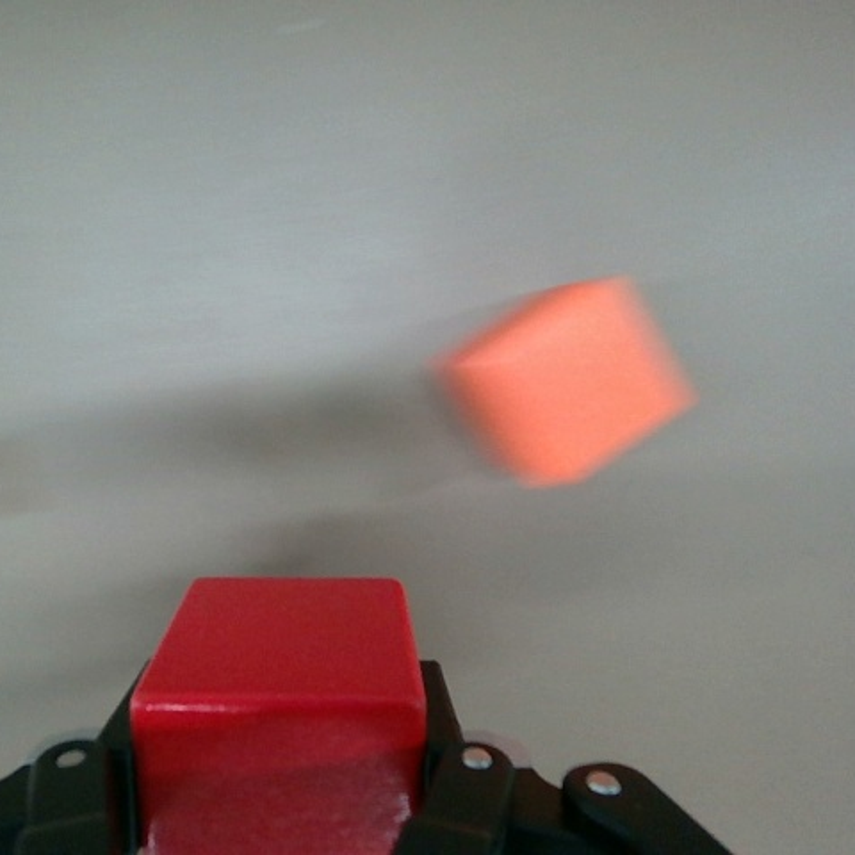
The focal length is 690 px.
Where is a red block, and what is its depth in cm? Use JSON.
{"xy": [280, 695], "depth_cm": 11.8}
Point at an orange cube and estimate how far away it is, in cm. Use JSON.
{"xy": [572, 378], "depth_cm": 21.6}
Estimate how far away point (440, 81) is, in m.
0.248
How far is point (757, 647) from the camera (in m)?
0.289
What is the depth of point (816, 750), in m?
0.298
